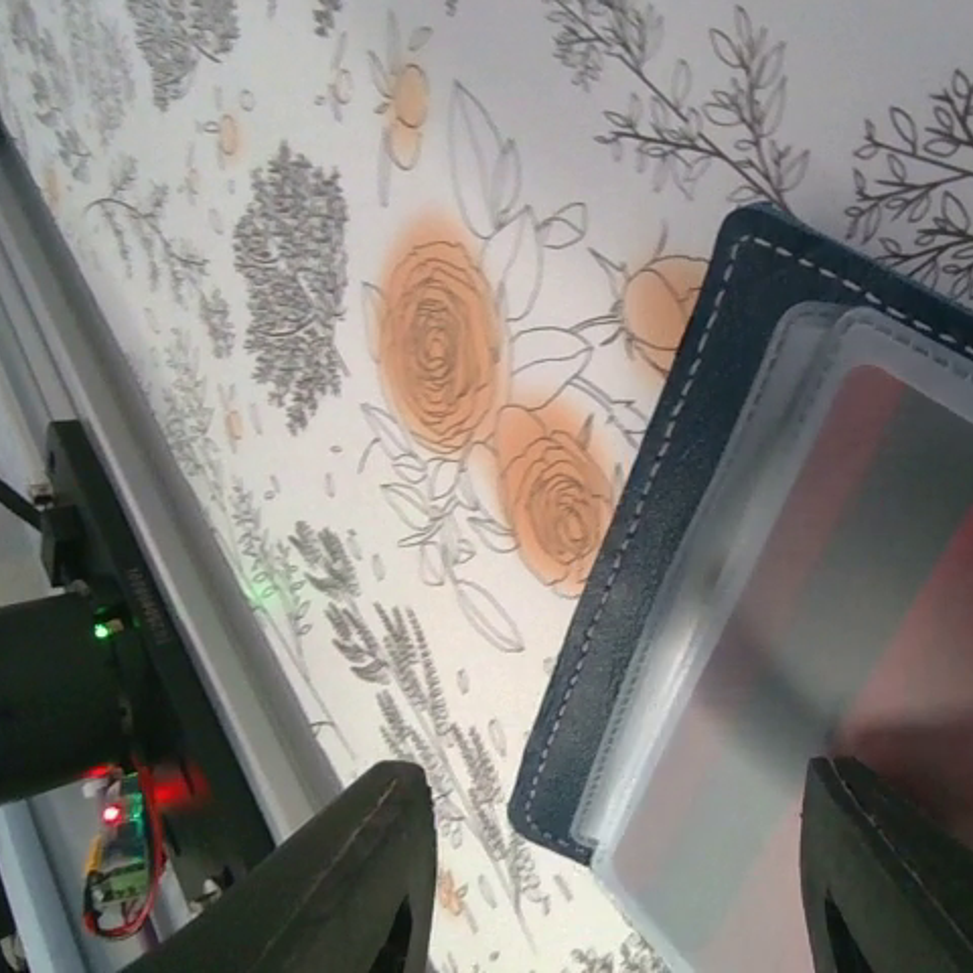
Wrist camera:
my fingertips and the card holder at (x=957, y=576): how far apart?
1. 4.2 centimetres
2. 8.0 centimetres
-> 1
